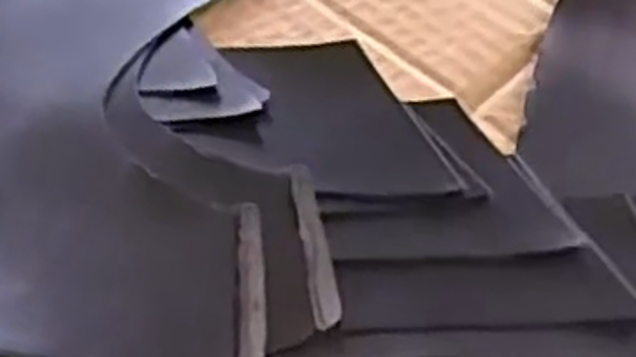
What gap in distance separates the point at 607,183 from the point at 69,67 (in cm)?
15.5

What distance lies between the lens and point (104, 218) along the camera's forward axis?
11.50 inches

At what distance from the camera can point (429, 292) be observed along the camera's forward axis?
0.302m

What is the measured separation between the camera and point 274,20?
0.353m

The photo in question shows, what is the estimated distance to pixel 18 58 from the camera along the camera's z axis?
321 millimetres

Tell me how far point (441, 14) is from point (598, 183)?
76mm

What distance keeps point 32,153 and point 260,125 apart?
0.215ft

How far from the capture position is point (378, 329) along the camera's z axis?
0.293 metres

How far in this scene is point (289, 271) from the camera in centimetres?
29.4

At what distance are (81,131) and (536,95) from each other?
13.7cm

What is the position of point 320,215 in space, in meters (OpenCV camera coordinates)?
(0.000, 0.010, 0.307)

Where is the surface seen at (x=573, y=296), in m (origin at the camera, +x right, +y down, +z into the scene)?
(0.066, 0.031, 0.307)

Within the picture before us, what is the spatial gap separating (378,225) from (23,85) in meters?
0.107

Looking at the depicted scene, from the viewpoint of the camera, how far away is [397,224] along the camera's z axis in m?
0.311

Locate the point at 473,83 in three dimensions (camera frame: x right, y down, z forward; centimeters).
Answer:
(4.6, -2.8, 35.1)

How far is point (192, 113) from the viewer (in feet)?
1.053

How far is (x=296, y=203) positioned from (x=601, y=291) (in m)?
0.083

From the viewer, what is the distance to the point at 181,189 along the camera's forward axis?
30.3cm
